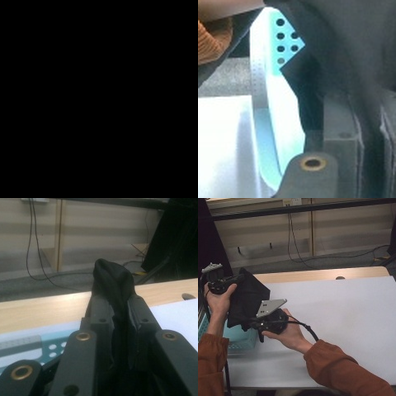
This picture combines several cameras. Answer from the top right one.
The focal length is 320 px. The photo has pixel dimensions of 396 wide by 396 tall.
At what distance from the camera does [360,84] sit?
93 millimetres

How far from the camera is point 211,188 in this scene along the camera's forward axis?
0.262 meters

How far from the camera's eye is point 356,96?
0.308ft

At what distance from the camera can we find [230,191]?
0.848 feet

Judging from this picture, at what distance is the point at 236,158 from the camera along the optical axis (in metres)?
0.284

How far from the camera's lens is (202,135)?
1.006ft

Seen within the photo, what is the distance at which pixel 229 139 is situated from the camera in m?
0.301

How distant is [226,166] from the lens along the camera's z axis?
0.911 feet

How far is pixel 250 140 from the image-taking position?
29.8 cm
